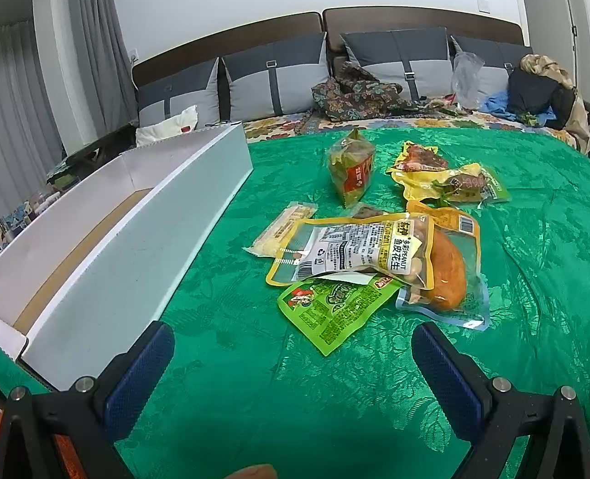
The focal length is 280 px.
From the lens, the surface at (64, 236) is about 391 mm away.
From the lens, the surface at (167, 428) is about 159 mm away.
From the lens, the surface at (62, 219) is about 386 mm away.
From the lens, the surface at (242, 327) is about 232 mm away.
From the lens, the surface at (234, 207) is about 419 mm away.
